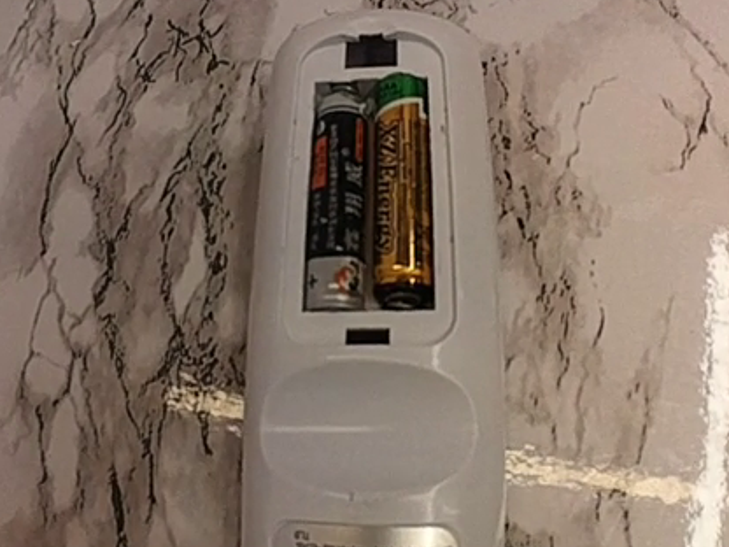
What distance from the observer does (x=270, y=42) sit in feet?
0.46

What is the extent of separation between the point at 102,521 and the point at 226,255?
0.06 metres

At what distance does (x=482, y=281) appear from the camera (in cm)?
9.7

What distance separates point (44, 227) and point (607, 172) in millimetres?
131

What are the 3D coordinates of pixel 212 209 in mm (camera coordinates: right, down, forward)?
(-33, -14, 126)

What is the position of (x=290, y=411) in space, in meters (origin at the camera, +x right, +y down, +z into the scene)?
(-0.011, 0.021, 0.089)

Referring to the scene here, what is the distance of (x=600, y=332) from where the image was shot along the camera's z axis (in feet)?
0.36

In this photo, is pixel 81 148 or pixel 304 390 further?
pixel 81 148

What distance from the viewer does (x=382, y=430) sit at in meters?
0.09

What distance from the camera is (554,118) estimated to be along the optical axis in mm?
125

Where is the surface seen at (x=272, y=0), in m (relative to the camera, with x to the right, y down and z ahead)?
(-0.025, -0.073, 0.146)

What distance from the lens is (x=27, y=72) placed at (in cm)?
14.8

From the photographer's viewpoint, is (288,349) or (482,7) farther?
(482,7)

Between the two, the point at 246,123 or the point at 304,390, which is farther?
the point at 246,123

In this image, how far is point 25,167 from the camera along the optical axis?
136 mm

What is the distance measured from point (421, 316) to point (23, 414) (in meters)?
0.09

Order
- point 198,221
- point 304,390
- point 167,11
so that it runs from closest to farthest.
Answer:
point 304,390
point 198,221
point 167,11

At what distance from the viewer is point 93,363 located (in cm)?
11.7

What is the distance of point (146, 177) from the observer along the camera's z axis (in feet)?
0.43

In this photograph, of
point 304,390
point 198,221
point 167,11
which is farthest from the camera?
point 167,11

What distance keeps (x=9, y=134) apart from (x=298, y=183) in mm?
98

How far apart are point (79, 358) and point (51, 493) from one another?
0.099 feet

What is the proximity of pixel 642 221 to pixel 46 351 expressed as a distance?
0.436ft
